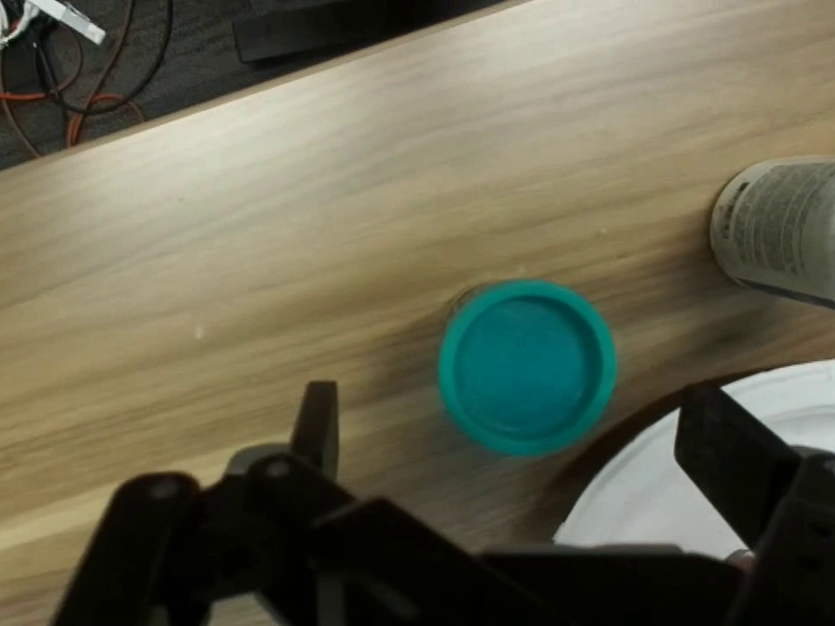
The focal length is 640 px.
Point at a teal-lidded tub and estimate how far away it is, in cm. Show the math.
Location: (525, 370)
Edge pixels: (437, 368), (617, 368)
Size in pixels = 617 - 437 = 180 px
Physical size: about 5.1 cm
Distance = focal length * physical size / size in pixels = 640 * 5.1 / 180 = 18.1 cm
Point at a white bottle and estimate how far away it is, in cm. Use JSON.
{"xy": [813, 234], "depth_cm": 17.5}
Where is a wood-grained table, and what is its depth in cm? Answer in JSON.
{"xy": [223, 261], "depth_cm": 22.9}
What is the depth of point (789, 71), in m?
0.221
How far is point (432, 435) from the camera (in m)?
0.242
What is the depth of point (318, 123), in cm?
22.1
